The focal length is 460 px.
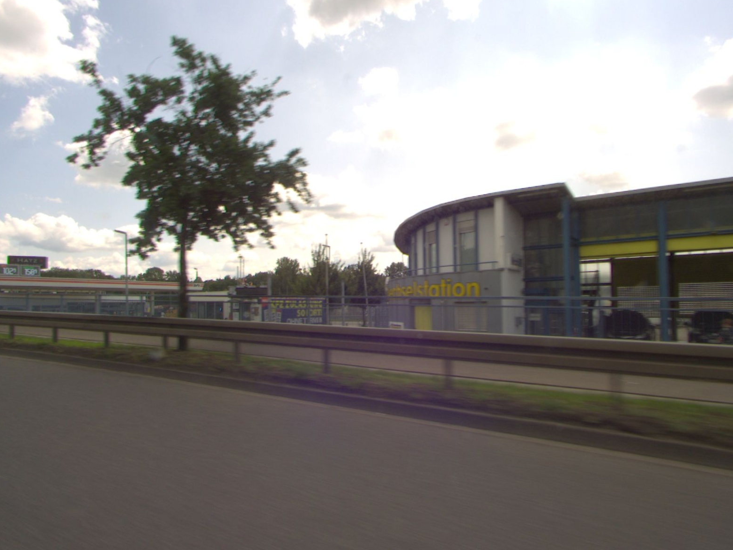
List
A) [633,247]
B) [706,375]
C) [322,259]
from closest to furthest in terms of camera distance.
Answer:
[706,375] < [633,247] < [322,259]

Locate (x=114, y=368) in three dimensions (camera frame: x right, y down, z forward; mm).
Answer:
(-4508, 1629, 8455)

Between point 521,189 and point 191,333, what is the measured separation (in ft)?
45.3

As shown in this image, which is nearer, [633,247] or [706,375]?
[706,375]

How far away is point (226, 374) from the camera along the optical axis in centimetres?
712

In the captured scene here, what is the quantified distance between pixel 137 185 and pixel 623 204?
668 inches

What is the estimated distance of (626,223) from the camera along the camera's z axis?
17750 mm

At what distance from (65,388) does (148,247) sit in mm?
4353

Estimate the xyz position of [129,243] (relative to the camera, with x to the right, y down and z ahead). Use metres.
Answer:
(-5.58, -0.71, 11.16)

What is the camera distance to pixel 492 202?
18.9 m

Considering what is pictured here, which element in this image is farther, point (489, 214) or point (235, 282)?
point (235, 282)

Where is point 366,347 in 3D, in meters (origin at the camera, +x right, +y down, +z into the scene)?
(0.00, 0.95, 6.21)

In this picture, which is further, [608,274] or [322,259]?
[322,259]

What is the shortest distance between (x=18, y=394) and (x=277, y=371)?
3.56 metres

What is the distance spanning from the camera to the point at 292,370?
705 cm

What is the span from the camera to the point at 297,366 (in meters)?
7.83

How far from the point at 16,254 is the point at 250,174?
168 ft

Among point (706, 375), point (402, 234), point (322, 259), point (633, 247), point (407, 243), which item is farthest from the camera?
point (322, 259)

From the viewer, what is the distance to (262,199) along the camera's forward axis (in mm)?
9544

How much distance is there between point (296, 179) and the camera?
29.5 feet

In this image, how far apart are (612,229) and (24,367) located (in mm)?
18970

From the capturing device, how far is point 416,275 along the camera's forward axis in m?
23.7

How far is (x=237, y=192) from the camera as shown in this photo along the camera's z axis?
8957 mm
